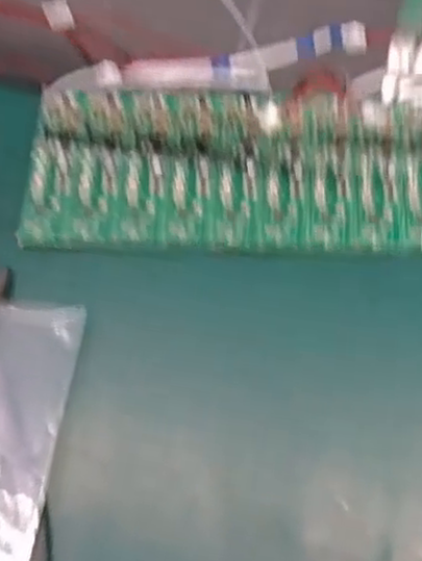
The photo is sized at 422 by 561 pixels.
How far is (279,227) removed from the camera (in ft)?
1.144

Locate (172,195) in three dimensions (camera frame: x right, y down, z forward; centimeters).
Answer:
(-1.8, -4.0, 35.8)

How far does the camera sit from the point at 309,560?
29.3 cm

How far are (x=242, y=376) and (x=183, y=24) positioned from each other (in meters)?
0.412

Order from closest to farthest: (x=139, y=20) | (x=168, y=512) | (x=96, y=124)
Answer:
(x=168, y=512), (x=96, y=124), (x=139, y=20)

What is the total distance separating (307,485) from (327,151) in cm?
15.4

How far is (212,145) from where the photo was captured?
0.362 metres

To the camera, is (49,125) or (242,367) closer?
(242,367)

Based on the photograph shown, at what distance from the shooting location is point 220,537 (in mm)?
295

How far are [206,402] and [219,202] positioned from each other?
9.6 centimetres

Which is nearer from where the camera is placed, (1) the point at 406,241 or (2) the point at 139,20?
(1) the point at 406,241

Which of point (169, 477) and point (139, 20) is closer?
point (169, 477)

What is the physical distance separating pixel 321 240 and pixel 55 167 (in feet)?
0.426

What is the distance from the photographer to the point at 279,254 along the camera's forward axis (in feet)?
1.123

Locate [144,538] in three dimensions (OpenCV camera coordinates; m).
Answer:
(-0.024, 0.095, 0.293)

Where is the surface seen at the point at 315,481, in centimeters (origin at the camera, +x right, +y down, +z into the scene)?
(4.1, 7.8, 30.2)

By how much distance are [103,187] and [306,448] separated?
0.151 m

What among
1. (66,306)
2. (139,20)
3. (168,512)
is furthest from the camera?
(139,20)

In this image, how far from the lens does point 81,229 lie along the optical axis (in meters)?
0.354

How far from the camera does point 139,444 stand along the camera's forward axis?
0.997ft

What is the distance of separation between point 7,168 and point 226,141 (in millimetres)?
105

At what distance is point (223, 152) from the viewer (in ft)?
1.185

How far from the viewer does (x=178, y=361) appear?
316 millimetres
